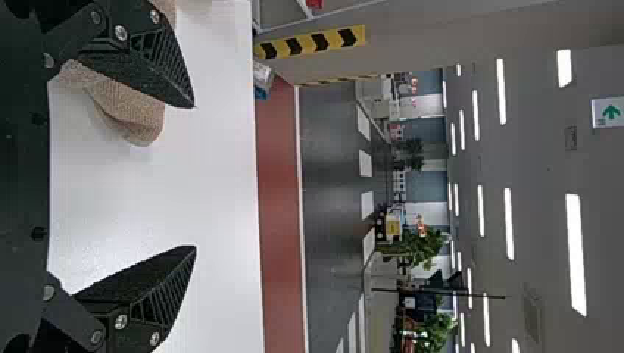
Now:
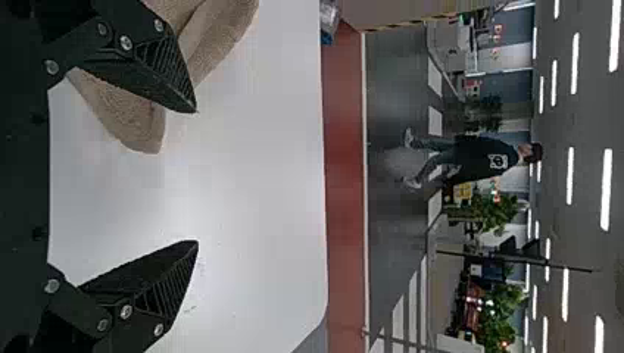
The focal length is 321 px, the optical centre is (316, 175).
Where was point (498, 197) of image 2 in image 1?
[424, 232]
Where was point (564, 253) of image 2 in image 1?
[483, 281]
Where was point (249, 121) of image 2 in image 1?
[187, 238]
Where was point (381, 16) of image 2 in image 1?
[313, 74]
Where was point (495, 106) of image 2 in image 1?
[417, 147]
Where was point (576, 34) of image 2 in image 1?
[474, 91]
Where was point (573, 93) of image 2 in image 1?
[477, 139]
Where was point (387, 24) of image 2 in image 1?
[319, 80]
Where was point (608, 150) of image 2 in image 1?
[507, 189]
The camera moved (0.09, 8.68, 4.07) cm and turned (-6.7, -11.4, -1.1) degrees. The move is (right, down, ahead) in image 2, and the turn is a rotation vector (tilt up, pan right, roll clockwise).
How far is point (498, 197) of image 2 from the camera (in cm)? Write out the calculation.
Match in image 1: (424, 232)
Lens distortion: small
Without the rotation = (424, 232) rotated by (6.7, 11.4, 1.1) degrees = (498, 200)
Disparity in y = 200 - 197 = 3 px, too small to triangulate
Depth by eye: about 830.3 cm
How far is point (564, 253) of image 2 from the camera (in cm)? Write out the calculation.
Match in image 1: (483, 281)
Lens distortion: small
Without the rotation = (483, 281) rotated by (6.7, 11.4, 1.1) degrees = (565, 256)
Disparity in y = 256 - 253 = 3 px, too small to triangulate
Depth by eye: about 720.3 cm
